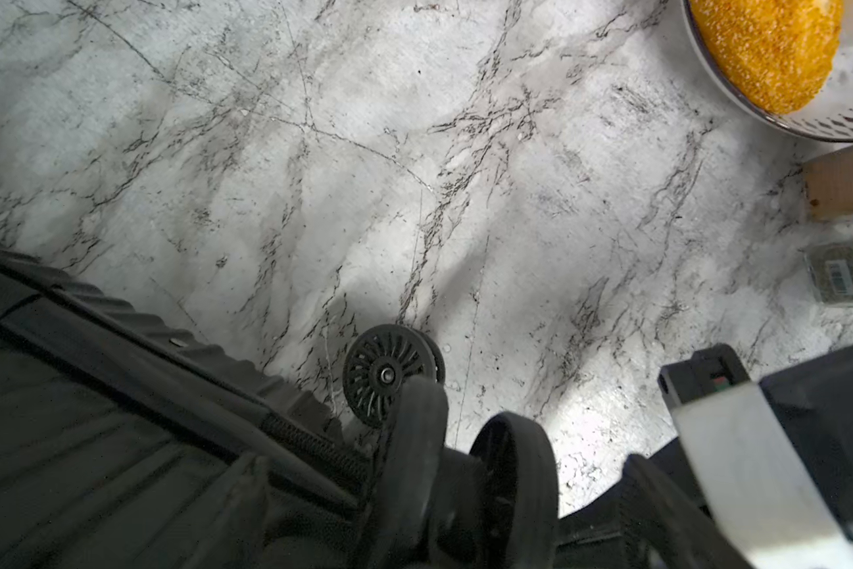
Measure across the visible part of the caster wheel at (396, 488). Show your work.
Real size ≈ 1.1 cm
Opposite edges: (369, 482), (430, 496)
Size in pixels = √((430 − 369)² + (496 − 482)²) = 63 px
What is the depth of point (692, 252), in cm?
30.5
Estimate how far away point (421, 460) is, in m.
0.086
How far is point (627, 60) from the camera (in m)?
0.314
